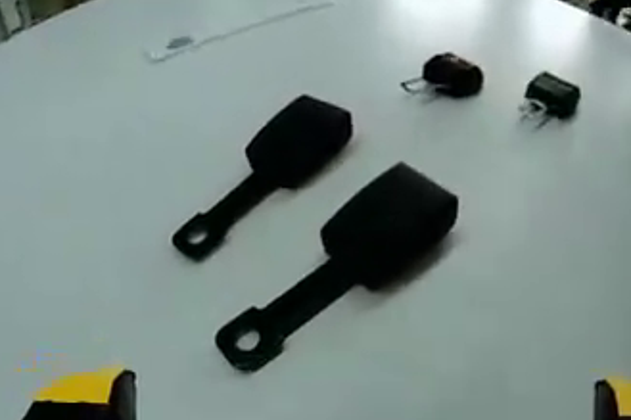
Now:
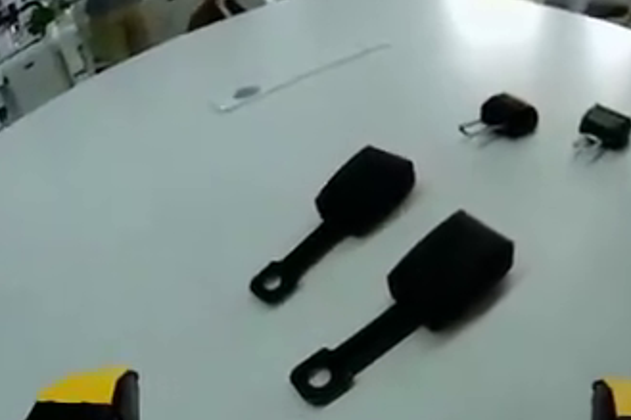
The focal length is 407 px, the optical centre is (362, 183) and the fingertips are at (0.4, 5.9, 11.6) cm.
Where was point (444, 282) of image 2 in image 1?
[382, 238]
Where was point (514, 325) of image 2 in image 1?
[458, 286]
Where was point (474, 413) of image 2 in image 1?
[417, 381]
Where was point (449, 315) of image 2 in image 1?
[388, 273]
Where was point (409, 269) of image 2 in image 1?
[344, 223]
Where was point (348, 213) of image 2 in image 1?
[280, 164]
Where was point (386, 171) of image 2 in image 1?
[322, 122]
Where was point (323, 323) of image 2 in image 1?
[251, 280]
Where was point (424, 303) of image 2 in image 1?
[361, 260]
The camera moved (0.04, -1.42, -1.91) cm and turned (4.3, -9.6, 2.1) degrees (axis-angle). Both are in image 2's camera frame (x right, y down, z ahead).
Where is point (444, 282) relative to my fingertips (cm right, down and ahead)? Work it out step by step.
Same point in image 1: (382, 238)
Lens distortion: too large to triangulate
Depth by eye ≈ 23.6 cm
Right of the camera ≈ 4.9 cm
Down from the camera ≈ 5.9 cm
From the fingertips = (right, down, depth) - fingertips = (4.9, 5.9, 23.6) - (0.4, 5.9, 11.6) = (4.5, 0.0, 12.0) cm
Is that point where the fingertips would close? no
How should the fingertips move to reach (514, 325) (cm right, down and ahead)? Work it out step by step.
Same point in image 1: (458, 286)
Lens distortion: too large to triangulate
Depth by eye ≈ 23.6 cm
Right of the camera ≈ 9.7 cm
Down from the camera ≈ 9.0 cm
From the fingertips = (right, down, depth) - fingertips = (9.7, 9.0, 23.6) - (0.4, 5.9, 11.6) = (9.3, 3.1, 12.0) cm
Is that point where the fingertips would close? no
